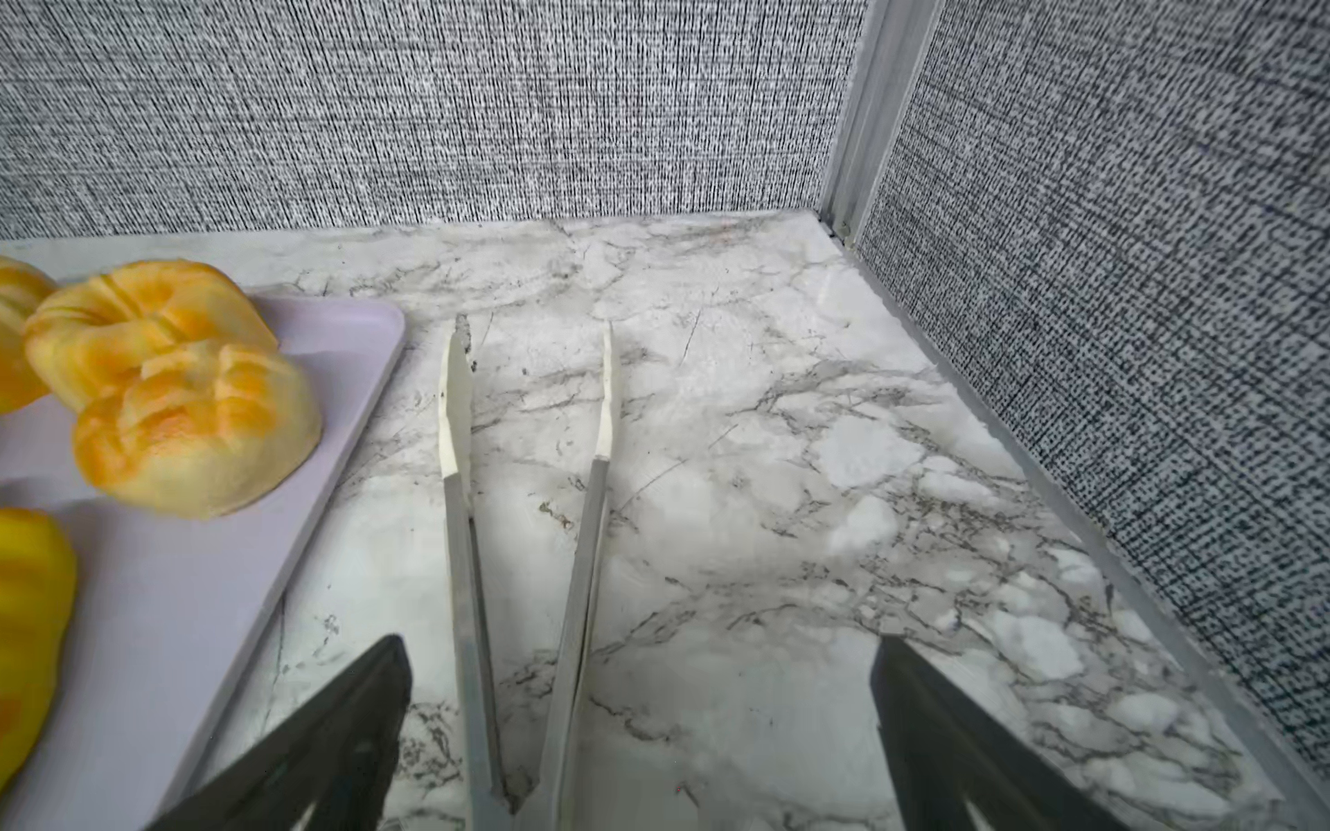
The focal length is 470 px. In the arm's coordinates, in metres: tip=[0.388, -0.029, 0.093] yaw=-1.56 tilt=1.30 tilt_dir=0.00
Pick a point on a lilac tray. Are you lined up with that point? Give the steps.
Lilac tray: pixel (182, 584)
Where the gripper would land, going straight down: (636, 767)
Offset right in the picture ≈ -0.177 m
Offset up in the picture ≈ 0.055 m
Picture right, in the arm's axes = (cos(yaw), sin(yaw)) = (cos(-1.56), sin(-1.56)) = (0.011, -1.000)
Picture up, in the arm's axes = (-sin(yaw), cos(yaw)) = (1.000, 0.011)
Move = offset right · picture right + offset up · picture up = -0.177 · (0.011, -1.000) + 0.055 · (1.000, 0.011) = (0.053, 0.178) m
New position = tip + move = (0.388, -0.029) + (0.053, 0.178) = (0.441, 0.149) m
Length of the move = √(0.053² + 0.178²) = 0.186 m
Lined up (within 0.02 m)? 0.186 ≥ 0.02, so no
